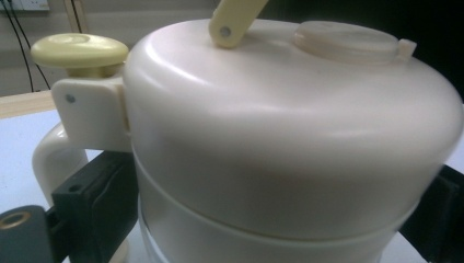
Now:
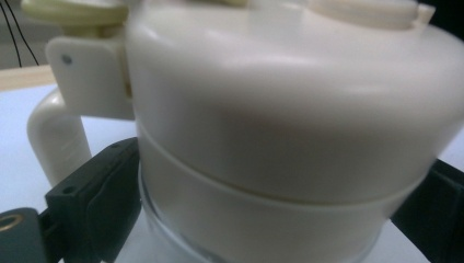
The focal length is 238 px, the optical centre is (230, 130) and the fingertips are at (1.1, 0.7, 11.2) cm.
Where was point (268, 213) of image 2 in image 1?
[264, 248]
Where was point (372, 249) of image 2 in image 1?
out of view
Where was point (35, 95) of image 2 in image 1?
[44, 120]
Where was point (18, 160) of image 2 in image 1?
[21, 189]
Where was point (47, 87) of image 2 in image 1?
[55, 111]
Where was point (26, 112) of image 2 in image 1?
[35, 136]
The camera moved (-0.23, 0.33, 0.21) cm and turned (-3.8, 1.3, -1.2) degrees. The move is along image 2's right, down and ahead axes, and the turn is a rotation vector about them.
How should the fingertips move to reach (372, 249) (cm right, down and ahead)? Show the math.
In image 1: out of view, so can't triangulate
Depth ≈ 13.0 cm
Right of the camera = (x − centre x) × depth / focal length = (372 − 230) × 13.0 / 238 = 7.8 cm
Down from the camera = (y − centre y) × depth / focal length = (249 − 130) × 13.0 / 238 = 6.5 cm
Offset = (right, down, depth) − fingertips = (7.8, 6.5, 13.0) − (1.1, 0.7, 11.2) = (6.7, 5.8, 1.8) cm
If I closed now, would that point be between the fingertips? no
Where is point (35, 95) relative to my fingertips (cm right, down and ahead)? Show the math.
In image 1: (44, 120)
Lens distortion: small
Corrected for the turn = (44, 120) rotated by (3.8, -1.3, 1.2) degrees = (34, 100)
Shift in y = 100 − 95 = 5 px, too small to triangulate
Depth ≈ 21.0 cm
Right of the camera ≈ -17.5 cm
Down from the camera ≈ -3.1 cm
Offset = (right, down, depth) − fingertips = (-17.5, -3.1, 21.0) − (1.1, 0.7, 11.2) = (-18.6, -3.8, 9.8) cm
If I closed now, would that point be between the fingertips? no
